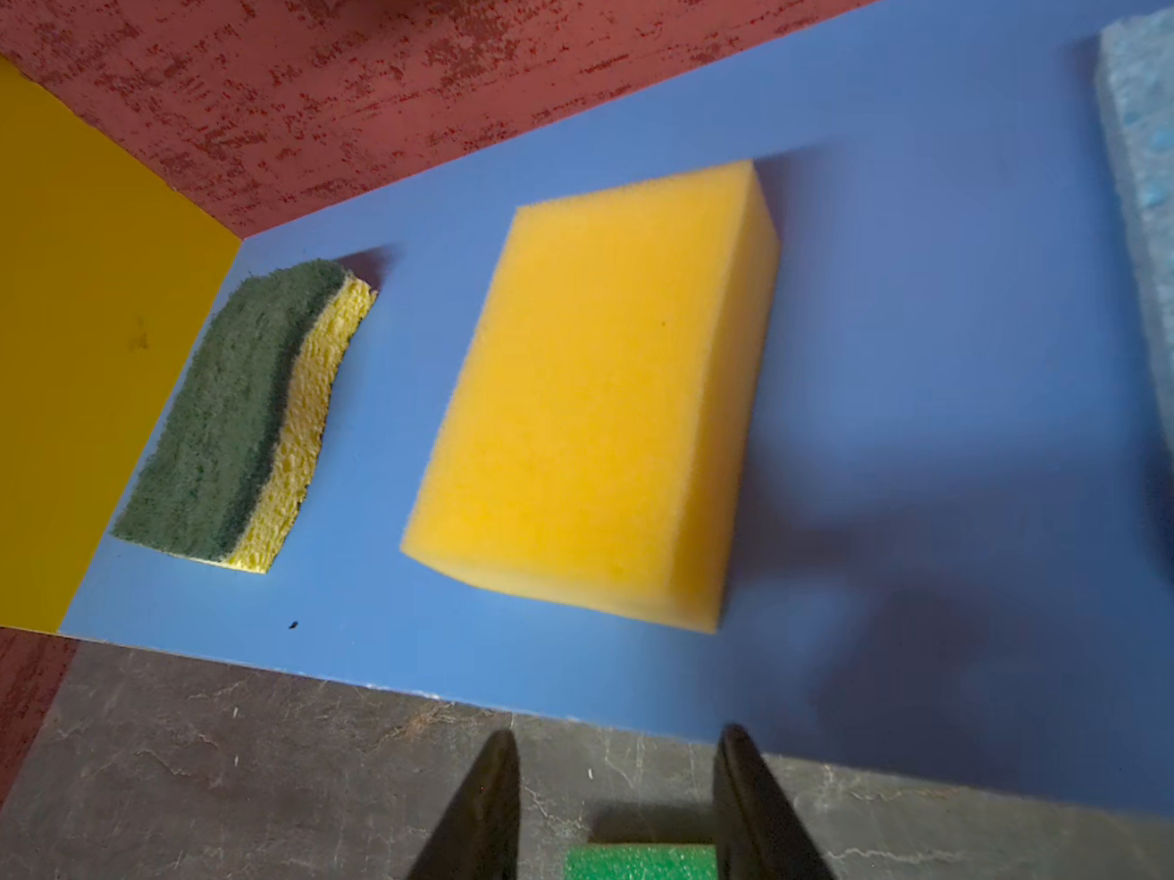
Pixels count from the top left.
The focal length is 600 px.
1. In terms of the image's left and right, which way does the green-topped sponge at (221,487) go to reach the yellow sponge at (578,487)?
Right.
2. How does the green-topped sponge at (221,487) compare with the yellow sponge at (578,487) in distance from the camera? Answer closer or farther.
Farther.
